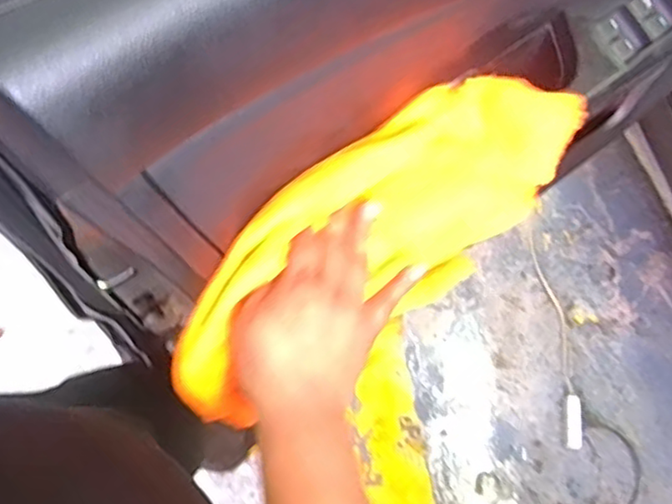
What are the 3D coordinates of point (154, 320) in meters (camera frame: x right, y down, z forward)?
(-0.155, 0.058, 0.551)

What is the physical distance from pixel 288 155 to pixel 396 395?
1.012 m

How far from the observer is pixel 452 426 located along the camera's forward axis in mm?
1383

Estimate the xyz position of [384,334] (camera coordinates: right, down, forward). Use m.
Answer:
(0.105, 0.179, 1.408)

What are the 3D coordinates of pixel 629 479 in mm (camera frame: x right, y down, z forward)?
(603, 467, 1331)

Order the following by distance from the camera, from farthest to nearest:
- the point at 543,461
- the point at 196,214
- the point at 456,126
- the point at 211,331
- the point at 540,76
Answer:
the point at 543,461
the point at 540,76
the point at 456,126
the point at 211,331
the point at 196,214

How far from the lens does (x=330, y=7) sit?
34.6 centimetres

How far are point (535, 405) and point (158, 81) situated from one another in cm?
126.7

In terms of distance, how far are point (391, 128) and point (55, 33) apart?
29.9 centimetres

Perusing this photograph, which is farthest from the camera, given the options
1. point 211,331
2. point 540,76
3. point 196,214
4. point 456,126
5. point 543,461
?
point 543,461

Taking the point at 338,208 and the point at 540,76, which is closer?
the point at 338,208

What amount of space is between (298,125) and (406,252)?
6.71 inches

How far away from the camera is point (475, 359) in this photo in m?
1.421

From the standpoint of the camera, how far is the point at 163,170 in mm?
353

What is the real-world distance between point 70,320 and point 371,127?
3.799ft

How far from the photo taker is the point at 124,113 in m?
0.295

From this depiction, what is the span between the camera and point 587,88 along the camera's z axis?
0.590 metres

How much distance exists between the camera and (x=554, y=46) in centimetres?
60.5

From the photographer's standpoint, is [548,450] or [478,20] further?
[548,450]

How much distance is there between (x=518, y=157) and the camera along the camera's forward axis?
0.535 m

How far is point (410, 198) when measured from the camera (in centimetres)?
52.5

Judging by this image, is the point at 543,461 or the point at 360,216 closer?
the point at 360,216

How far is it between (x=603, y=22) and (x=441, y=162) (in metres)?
0.224
